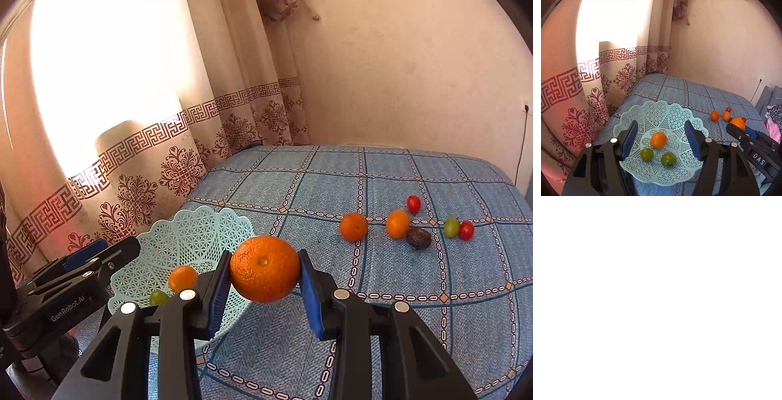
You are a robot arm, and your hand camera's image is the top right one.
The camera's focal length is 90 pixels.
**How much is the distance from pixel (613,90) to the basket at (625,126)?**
roughly 25.3 centimeters

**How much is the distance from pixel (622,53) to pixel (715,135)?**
roughly 45.8 centimeters

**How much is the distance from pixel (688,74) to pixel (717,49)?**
roughly 52.6 centimeters

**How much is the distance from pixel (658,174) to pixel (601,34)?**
roughly 43.9 centimeters

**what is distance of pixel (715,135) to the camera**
roughly 25.2 centimeters

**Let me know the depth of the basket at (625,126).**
roughly 20.4 centimeters

